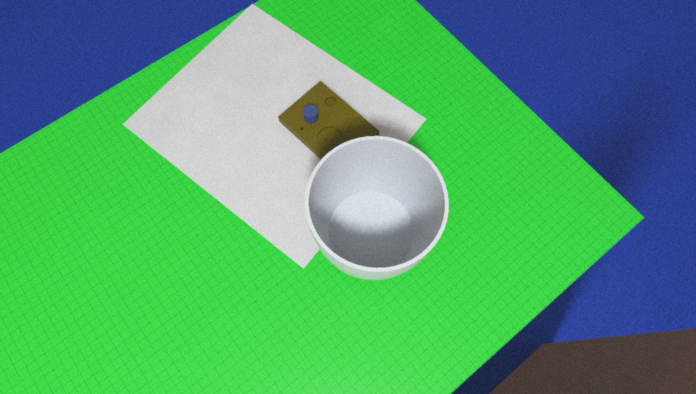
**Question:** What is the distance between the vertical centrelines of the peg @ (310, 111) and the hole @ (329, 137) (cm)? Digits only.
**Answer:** 3.8

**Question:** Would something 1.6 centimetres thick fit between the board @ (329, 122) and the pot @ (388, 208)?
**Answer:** yes

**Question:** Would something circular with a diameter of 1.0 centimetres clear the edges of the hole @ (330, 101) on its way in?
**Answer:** yes

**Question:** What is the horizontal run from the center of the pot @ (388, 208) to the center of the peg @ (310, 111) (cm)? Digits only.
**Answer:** 17.1

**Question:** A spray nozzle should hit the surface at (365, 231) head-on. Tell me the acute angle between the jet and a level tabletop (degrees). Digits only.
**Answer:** 90

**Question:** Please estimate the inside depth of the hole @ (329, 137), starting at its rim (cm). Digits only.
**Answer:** 0.4

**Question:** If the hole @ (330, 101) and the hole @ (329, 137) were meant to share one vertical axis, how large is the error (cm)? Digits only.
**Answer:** 5.3

